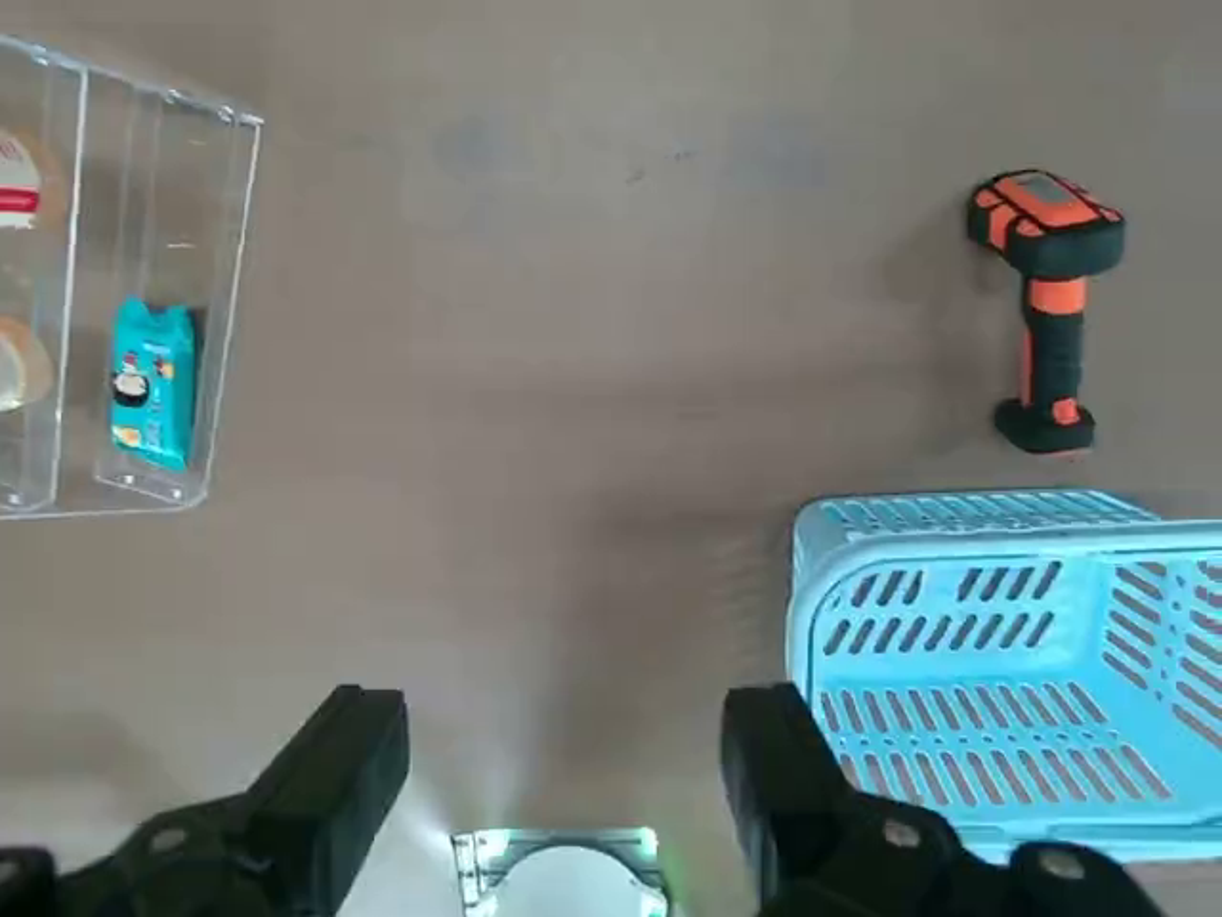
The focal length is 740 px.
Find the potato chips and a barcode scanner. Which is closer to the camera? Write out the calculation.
Potato chips: pixel (153, 386), depth ≈ 55.7 cm
Barcode scanner: pixel (1043, 279), depth ≈ 47.7 cm
Depths: 47.7 < 55.7
Closer to the camera: barcode scanner
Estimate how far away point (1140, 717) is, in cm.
56.4
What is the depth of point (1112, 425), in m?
0.583
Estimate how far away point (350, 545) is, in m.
0.632
